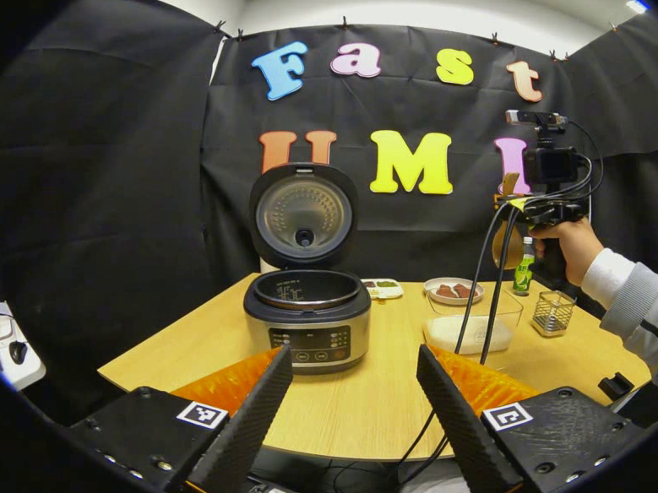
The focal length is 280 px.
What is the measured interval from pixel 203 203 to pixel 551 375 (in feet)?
4.106

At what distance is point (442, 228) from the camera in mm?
1011

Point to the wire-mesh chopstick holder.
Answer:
(553, 312)

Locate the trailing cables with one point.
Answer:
(499, 285)

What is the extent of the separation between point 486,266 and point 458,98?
0.841 metres

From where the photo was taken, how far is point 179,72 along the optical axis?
72.2cm

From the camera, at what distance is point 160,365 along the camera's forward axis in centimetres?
37.2

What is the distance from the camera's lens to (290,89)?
950mm

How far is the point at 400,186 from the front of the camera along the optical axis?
1010mm

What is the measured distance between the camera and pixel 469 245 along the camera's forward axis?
39.67 inches

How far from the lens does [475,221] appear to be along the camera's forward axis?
0.977 meters

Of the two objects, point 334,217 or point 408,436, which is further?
point 334,217

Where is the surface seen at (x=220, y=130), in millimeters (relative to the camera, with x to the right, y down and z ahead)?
(-473, -539, 972)

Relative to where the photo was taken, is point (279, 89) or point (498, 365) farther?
point (279, 89)

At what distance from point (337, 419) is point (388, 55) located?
4.426ft

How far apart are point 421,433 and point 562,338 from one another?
0.436m

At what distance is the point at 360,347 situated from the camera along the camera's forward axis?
40.7cm

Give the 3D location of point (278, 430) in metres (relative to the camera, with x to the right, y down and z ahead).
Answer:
(-0.078, 0.274, 0.269)

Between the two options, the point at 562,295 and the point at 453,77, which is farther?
the point at 453,77

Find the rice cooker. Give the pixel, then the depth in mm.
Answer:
(306, 317), 372 mm
